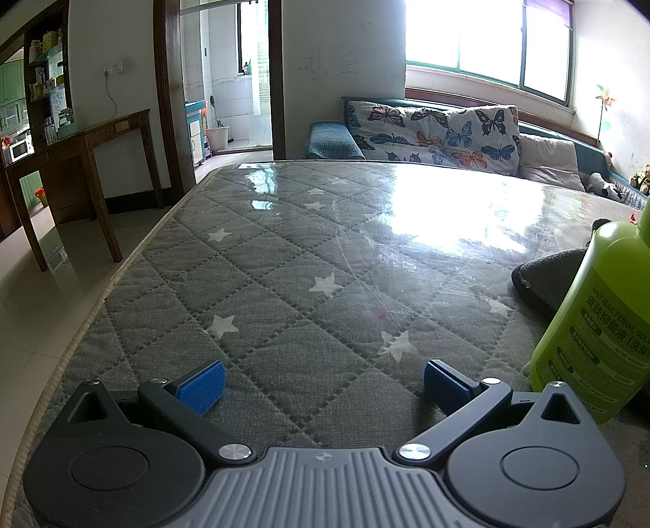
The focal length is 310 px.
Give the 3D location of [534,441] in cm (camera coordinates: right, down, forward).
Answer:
(5.0, 4.1, 5.2)

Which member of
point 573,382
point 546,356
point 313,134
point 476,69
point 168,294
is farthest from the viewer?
point 476,69

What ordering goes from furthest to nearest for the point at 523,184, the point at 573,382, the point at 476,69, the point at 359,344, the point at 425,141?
the point at 476,69, the point at 425,141, the point at 523,184, the point at 359,344, the point at 573,382

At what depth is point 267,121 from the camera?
3.375m

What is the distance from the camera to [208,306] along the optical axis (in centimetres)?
19.8

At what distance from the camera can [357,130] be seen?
5.382 feet

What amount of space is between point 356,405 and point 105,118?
2586 millimetres

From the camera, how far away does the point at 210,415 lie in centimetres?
13.0

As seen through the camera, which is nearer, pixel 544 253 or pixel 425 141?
pixel 544 253

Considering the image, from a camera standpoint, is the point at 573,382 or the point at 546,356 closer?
the point at 573,382

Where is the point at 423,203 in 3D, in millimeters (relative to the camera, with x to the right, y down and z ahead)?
(117, -74, 355)

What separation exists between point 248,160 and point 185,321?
307.8cm

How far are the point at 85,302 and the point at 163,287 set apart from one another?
4.985 feet

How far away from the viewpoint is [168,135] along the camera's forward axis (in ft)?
6.131

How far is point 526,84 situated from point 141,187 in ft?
11.912

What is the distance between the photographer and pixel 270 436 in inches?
4.85

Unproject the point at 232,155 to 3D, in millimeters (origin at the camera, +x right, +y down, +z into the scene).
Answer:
(-1036, -1241, 3271)

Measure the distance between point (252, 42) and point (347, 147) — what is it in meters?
3.290

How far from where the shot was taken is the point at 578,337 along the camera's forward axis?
10.1 centimetres

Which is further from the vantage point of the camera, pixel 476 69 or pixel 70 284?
pixel 476 69

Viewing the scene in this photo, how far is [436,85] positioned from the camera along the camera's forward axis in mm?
2250

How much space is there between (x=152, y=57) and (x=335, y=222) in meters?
2.227

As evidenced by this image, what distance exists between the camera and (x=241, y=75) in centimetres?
340.1
